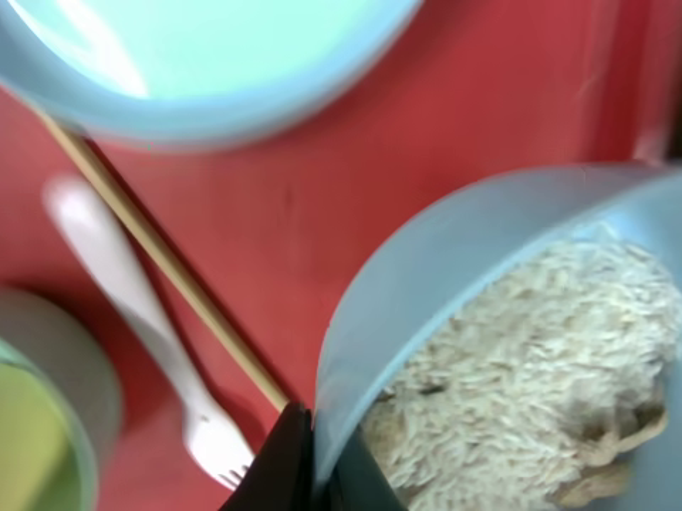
Which is closer: the surface at (x=681, y=114), the surface at (x=14, y=271)? Format: JSON -> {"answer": "surface at (x=681, y=114)"}
quick q: the point at (x=519, y=369) under 5 cm from the cam? Format: JSON -> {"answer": false}
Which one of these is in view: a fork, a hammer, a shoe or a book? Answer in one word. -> Fork
what is distance between the surface at (x=681, y=114) and the point at (x=519, y=369)
[centimetres] A rough figure will do. Format: JSON -> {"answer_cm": 12}
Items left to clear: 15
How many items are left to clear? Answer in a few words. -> 15 items
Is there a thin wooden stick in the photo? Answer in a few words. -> Yes, there is.
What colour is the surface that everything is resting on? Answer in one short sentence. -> The surface is red.
Between the surface at (x=203, y=114) and the surface at (x=36, y=277), which is further from where the shot was taken? Format: JSON -> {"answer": "surface at (x=36, y=277)"}
